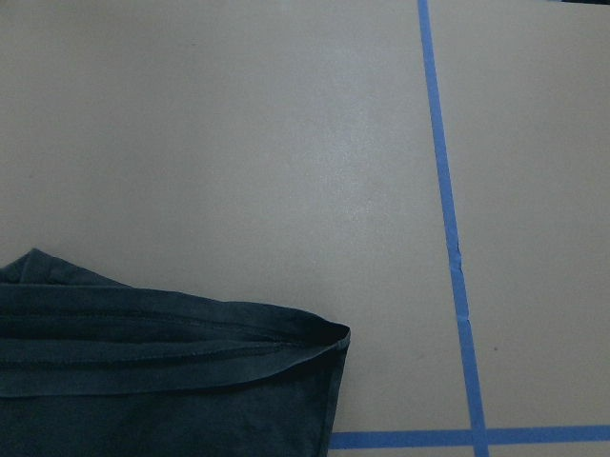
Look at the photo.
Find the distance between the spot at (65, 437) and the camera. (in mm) 271 millimetres or so.
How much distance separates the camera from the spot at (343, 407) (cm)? It's roughly 29.4 centimetres from the lens.
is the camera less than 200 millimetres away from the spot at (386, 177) no
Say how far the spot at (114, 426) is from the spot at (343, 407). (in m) It comes to 0.146 metres.
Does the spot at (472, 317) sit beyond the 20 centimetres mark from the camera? yes
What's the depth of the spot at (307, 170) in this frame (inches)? It's 14.1 inches away.
